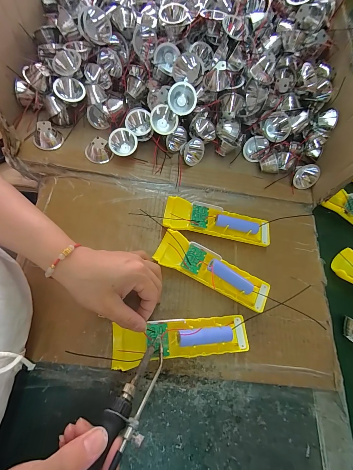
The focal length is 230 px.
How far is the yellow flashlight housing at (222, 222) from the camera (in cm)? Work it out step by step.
Edge pixels: (164, 210), (269, 231)
Physical size ≈ 15.7 cm
Size in pixels = √((269 − 164)² + (231 − 210)²) = 107 px
Distance from the camera = focal length × physical size / size in pixels = 230 × 15.7 / 107 = 33.7 cm
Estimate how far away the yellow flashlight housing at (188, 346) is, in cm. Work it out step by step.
Edge pixels: (112, 348), (247, 338)
Physical size ≈ 15.8 cm
Size in pixels = √((247 − 112)² + (348 − 338)²) = 135 px
Distance from the camera = focal length × physical size / size in pixels = 230 × 15.8 / 135 = 26.9 cm
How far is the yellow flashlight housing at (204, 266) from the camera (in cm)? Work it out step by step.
Edge pixels: (159, 243), (267, 297)
Physical size ≈ 15.9 cm
Size in pixels = √((267 − 159)² + (297 − 243)²) = 121 px
Distance from the camera = focal length × physical size / size in pixels = 230 × 15.9 / 121 = 30.2 cm
